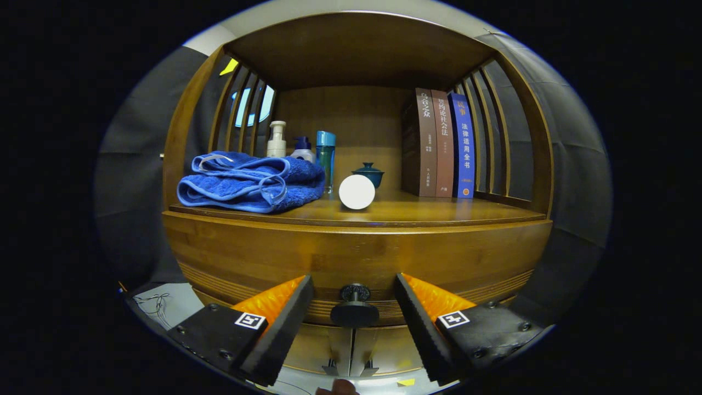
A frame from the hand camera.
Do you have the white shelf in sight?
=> no
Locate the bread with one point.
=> bread not found
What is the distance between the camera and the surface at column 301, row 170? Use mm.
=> 205
